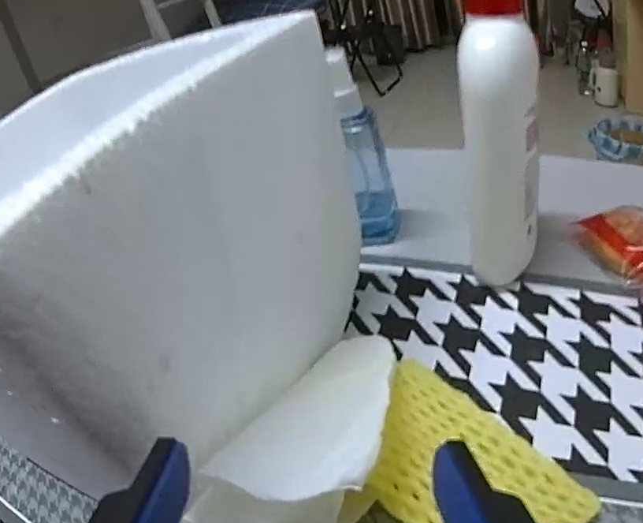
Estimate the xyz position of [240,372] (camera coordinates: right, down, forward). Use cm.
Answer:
(-2.7, 3.7, 16.0)

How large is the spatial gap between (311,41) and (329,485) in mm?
166

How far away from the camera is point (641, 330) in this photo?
0.215 meters

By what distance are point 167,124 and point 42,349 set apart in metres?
0.063

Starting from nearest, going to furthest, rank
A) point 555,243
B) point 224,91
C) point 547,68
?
point 224,91, point 555,243, point 547,68

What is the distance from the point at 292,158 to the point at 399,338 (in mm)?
119

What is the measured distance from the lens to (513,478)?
0.520ft

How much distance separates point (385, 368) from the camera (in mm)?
192

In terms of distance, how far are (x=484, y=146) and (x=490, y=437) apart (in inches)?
5.20

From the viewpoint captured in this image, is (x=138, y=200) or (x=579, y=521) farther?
(x=579, y=521)

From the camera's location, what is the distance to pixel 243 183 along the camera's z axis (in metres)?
0.152

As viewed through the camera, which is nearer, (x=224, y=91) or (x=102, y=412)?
(x=102, y=412)

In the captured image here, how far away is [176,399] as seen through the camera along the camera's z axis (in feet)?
0.426

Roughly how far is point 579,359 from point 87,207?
0.220 m

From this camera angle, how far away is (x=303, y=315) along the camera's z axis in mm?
201

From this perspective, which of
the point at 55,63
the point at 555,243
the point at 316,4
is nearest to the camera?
the point at 555,243

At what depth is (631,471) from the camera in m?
0.159

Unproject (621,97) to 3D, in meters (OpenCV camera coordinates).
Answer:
(1.568, -0.916, 2.103)

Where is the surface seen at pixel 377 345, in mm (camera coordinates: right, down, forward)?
(25, 36, 210)

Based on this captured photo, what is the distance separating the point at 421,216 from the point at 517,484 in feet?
0.694

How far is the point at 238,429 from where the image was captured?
0.163 metres

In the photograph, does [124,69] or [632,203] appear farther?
[632,203]

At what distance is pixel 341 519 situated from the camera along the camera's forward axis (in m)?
0.162
